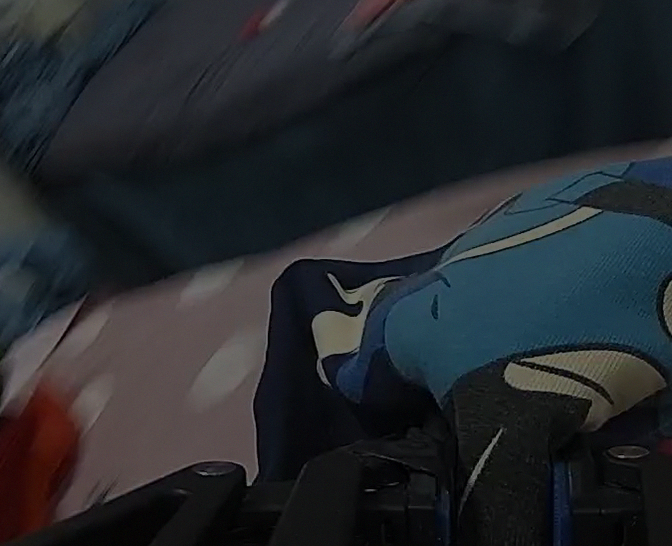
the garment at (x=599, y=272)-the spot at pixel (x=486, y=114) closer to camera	the garment at (x=599, y=272)
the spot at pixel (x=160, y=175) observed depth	1.54 meters
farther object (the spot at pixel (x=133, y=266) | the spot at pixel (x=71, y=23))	the spot at pixel (x=71, y=23)
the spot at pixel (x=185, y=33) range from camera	1.74 meters
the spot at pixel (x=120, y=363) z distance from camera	0.78 meters
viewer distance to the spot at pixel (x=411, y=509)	0.09 meters
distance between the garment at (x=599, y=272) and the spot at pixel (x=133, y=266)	1.82 meters
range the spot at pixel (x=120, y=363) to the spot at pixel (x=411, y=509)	0.74 meters
